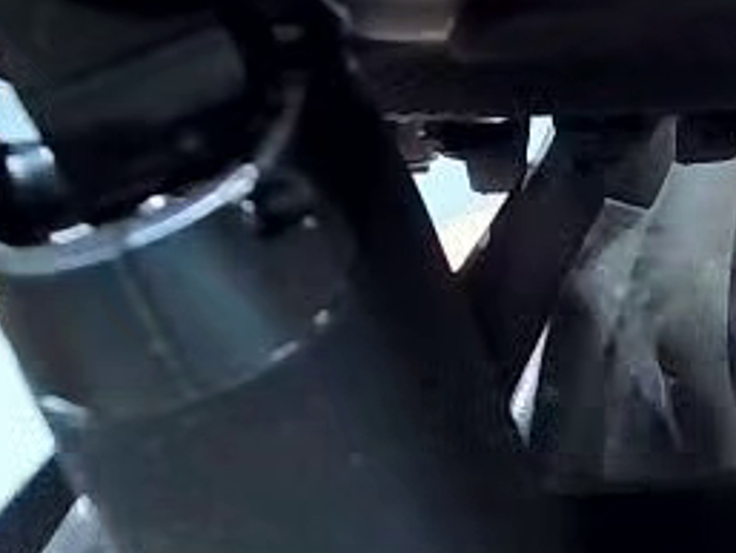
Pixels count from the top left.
Operator: Please report the distance between the lens and the spot at 359,551. Report lengths in cm. Digits only.
Robot: 6.9
Operator: Distance of the spot at 239,474 from camera < 2.9 centimetres? True or false?
Robot: False.
Operator: Say which is nearer to the lens: the spot at 574,199 or the spot at 433,474.
Robot: spot at 433,474
Operator: i need the depth for the spot at 32,333
Report lengths in cm. Digits only.
Robot: 6.7
Operator: distance from camera to the spot at 244,296 (cm)? Digits only.
Robot: 6.3
Operator: Estimate the distance that separates the spot at 574,199 and the spot at 244,296. Report lengths in cm. Digits only.
Robot: 8.5
Operator: In the actual world, the spot at 591,73 is how far from the spot at 433,474 (cm)? Digits only.
Robot: 3.6
Operator: How far away does the spot at 591,73 sit from the point where this was shot (cm)? Digits only.
Robot: 7.0
